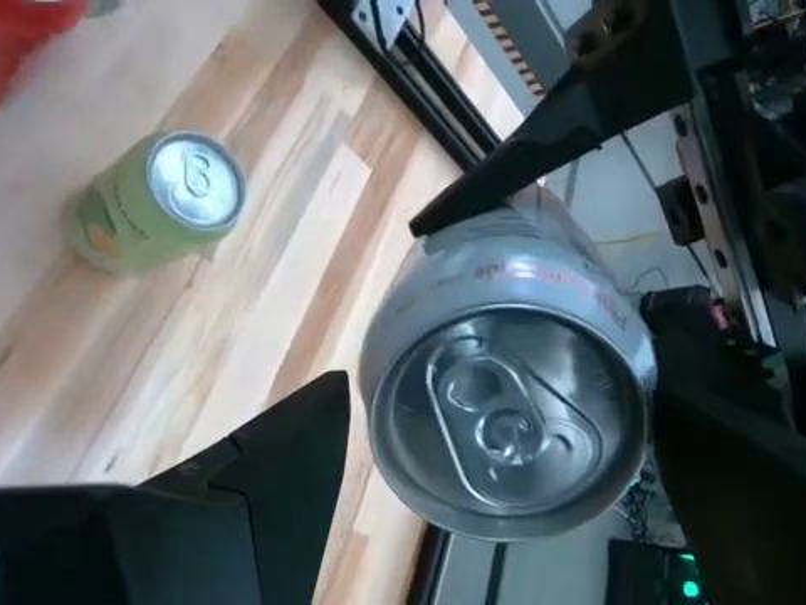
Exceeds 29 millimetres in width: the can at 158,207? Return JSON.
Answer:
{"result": true}
